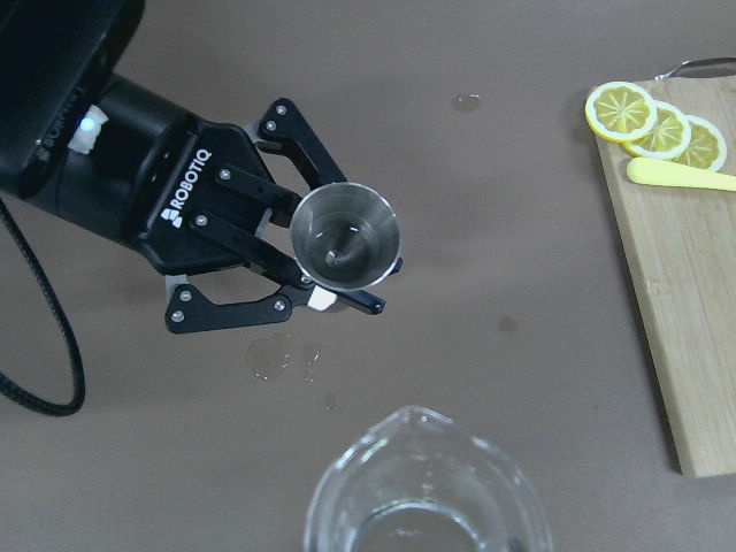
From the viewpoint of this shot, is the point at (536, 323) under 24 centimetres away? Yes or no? no
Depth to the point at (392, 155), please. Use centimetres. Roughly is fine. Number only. 48
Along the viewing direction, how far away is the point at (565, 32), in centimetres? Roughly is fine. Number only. 51
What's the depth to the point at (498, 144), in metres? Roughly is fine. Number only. 0.48
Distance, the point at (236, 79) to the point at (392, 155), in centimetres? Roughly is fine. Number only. 17
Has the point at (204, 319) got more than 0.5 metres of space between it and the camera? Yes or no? no
